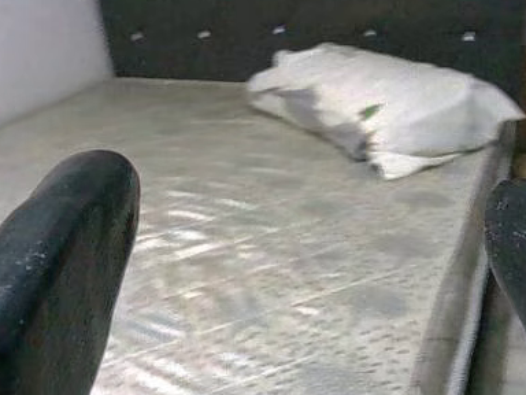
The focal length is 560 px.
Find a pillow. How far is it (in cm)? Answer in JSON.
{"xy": [402, 114], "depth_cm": 108.8}
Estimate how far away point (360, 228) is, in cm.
81.1
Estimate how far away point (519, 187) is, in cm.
9.3
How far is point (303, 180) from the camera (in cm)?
94.3
